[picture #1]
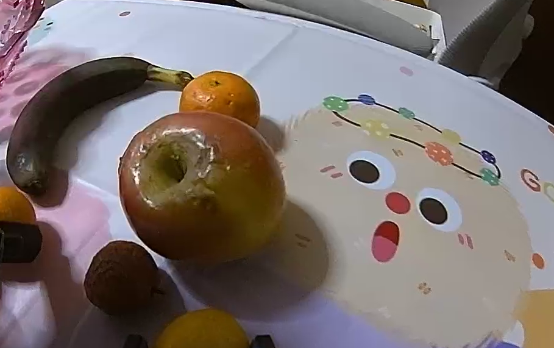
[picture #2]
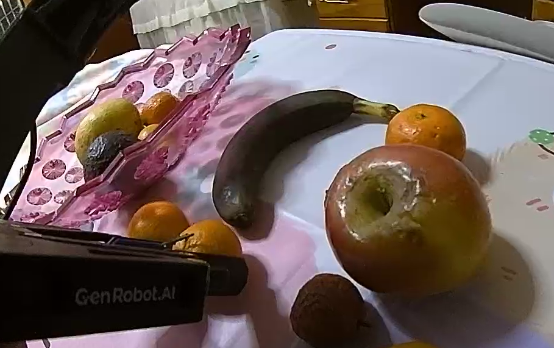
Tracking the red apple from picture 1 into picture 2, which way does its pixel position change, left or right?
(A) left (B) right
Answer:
B
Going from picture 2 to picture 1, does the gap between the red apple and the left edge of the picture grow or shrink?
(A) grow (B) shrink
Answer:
B
